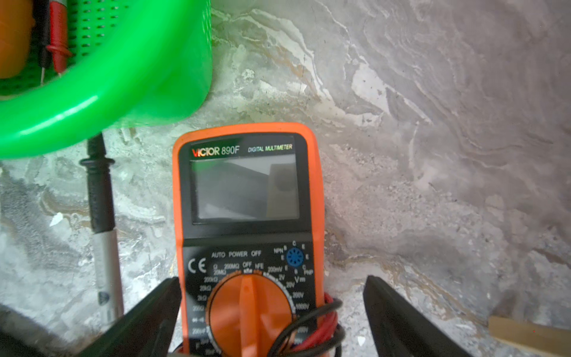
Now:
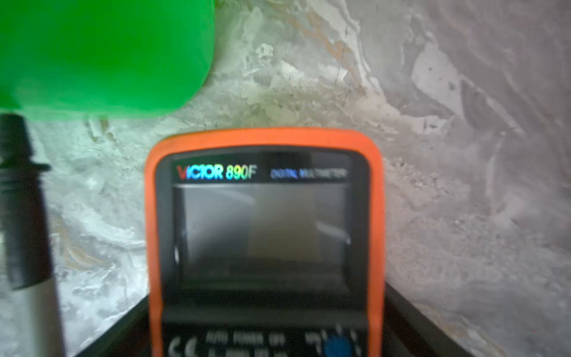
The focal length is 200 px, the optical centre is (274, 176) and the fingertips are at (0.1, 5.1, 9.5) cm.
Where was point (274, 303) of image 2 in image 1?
[255, 231]
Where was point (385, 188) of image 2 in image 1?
[337, 165]
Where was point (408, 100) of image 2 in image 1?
[350, 103]
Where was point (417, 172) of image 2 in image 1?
[360, 154]
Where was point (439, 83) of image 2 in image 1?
[371, 90]
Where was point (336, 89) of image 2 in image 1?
[299, 98]
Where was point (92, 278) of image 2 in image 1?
[123, 247]
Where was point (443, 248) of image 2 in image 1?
[382, 207]
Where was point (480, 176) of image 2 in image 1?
[404, 153]
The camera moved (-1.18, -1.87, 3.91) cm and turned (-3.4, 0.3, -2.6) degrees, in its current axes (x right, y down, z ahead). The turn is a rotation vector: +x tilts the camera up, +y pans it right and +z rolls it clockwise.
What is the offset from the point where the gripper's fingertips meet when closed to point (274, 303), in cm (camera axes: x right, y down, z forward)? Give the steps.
Same point in image 1: (255, 231)
Lens distortion: small
Corrected for the turn = (255, 231) rotated by (3.4, -0.3, 2.6) degrees = (252, 218)
Shift in y = 218 - 303 = -85 px
Pixels from centre = 218 - 176 = 42 px
Depth = (focal length × move down - pixels from centre × move ahead) / shift = (200 × (-1.87) - 42 × 3.91) / (-85) = (-374 - 164.22) / (-85) = -538.22 / (-85) = 6.3 cm
Right of the camera ≈ 0.0 cm
Down from the camera ≈ 3.8 cm
From the fingertips = (right, down, depth) - fingertips = (0.0, 3.8, 6.3) - (0.1, 5.1, 9.5) = (-0.1, -1.3, -3.2) cm
Is that point where the fingertips would close? no
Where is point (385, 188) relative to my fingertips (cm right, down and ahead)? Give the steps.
Same point in image 1: (337, 165)
Lens distortion: small
Corrected for the turn = (337, 165) rotated by (3.4, -0.3, 2.6) degrees = (337, 156)
Shift in x = 337 - 385 = -48 px
Pixels from centre = 337 - 274 = 63 px
Depth = (focal length × move right - pixels from centre × move ahead) / shift = (200 × (-1.18) - 63 × 3.91) / (-48) = (-236 - 246.33) / (-48) = -482.33 / (-48) = 10.0 cm
Right of the camera = (x - centre x) × depth / focal length = (385 - 274) × 10.0 / 200 = 5.5 cm
Down from the camera = (y - centre y) × depth / focal length = (188 - 176) × 10.0 / 200 = 0.6 cm
From the fingertips = (right, down, depth) - fingertips = (5.5, 0.6, 10.0) - (0.1, 5.1, 9.5) = (5.4, -4.5, 0.5) cm
Is that point where the fingertips would close? no
